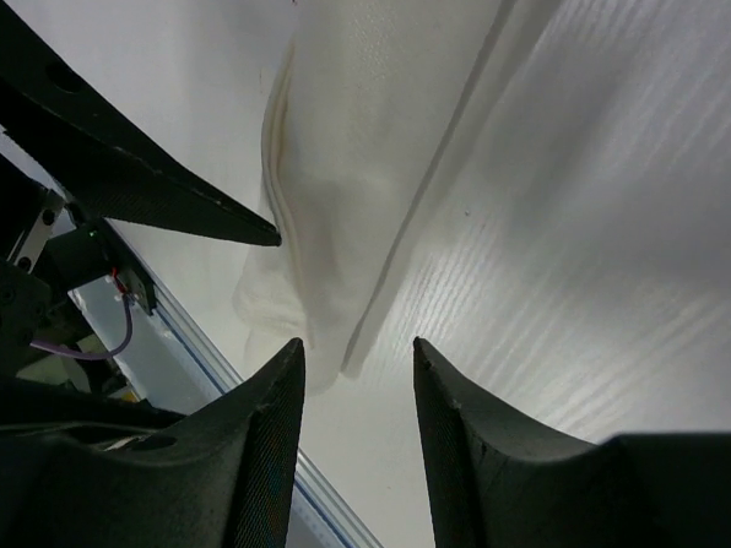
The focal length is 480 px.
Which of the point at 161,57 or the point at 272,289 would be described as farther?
the point at 161,57

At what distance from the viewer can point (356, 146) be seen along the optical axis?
6.23 inches

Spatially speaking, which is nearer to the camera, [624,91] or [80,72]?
[624,91]

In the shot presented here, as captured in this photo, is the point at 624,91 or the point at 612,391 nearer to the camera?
the point at 624,91

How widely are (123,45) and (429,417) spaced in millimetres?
320

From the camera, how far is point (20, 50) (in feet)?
0.41

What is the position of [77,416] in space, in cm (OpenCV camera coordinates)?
(-7.5, 3.7, 12.4)

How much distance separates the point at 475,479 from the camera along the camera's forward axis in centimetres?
6.5

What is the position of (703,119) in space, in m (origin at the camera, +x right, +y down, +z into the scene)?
(0.077, -0.035, 0.109)

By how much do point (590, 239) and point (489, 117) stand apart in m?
0.05

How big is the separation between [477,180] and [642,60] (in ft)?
0.19

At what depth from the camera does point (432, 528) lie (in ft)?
1.00

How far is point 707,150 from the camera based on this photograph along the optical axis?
111 mm

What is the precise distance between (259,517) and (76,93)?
0.410 ft

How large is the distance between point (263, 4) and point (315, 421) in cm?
27.8

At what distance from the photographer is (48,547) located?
1.32 inches

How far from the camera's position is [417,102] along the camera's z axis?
0.15 metres

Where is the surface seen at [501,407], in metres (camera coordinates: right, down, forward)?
(0.026, 0.025, 0.090)

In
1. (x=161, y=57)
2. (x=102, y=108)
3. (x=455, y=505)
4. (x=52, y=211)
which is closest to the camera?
(x=455, y=505)

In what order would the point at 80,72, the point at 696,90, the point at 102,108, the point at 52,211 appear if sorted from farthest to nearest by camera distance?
the point at 80,72 > the point at 52,211 > the point at 102,108 > the point at 696,90

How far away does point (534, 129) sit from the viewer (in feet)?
0.46

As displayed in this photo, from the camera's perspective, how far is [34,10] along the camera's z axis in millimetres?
401

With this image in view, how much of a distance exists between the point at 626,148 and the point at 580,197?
0.061 ft
